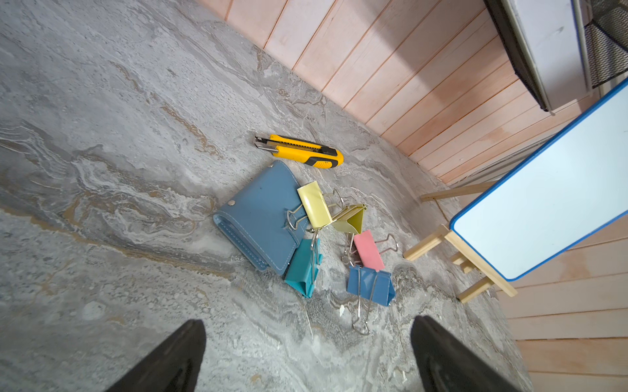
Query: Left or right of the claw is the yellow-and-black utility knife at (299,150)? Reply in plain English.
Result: To line up with the yellow-and-black utility knife at (299,150), the gripper must shift left.
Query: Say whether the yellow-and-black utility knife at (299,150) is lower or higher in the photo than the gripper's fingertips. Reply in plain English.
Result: In the photo, the yellow-and-black utility knife at (299,150) appears higher than the gripper's fingertips.
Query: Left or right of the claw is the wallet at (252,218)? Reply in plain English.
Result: To line up with the wallet at (252,218), the gripper must shift left.
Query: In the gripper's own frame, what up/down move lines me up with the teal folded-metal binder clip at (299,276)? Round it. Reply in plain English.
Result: In the tool frame, the vertical correction needed to align with the teal folded-metal binder clip at (299,276) is 7 cm down.
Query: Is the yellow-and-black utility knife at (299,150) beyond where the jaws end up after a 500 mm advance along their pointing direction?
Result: Nope
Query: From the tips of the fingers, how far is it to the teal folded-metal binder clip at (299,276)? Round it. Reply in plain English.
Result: Measured from the fingertips, the teal folded-metal binder clip at (299,276) is 12 cm away.
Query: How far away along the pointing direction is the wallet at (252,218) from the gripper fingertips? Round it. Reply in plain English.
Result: The approach depth from the fingertips to the wallet at (252,218) is about 11 cm.
